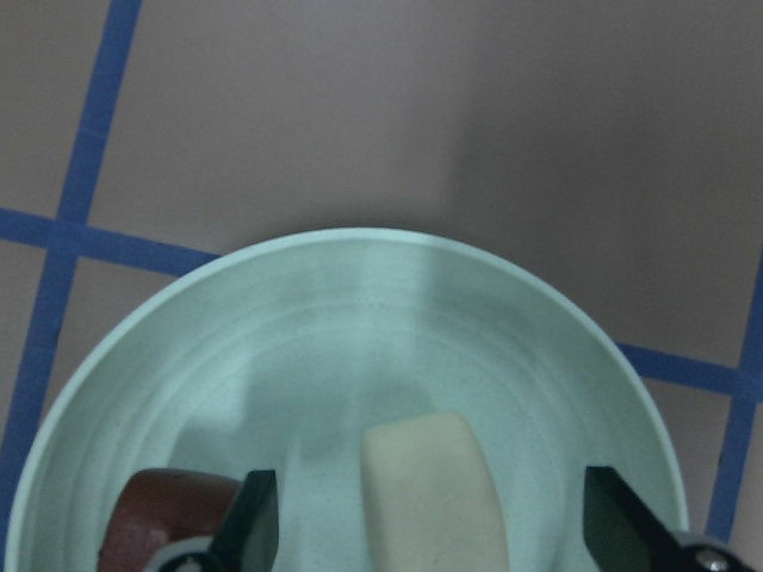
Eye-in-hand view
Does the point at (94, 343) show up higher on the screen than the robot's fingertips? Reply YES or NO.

YES

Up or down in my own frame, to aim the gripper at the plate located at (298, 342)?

up

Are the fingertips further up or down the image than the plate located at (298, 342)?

down

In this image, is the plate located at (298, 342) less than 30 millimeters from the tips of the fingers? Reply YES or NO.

NO

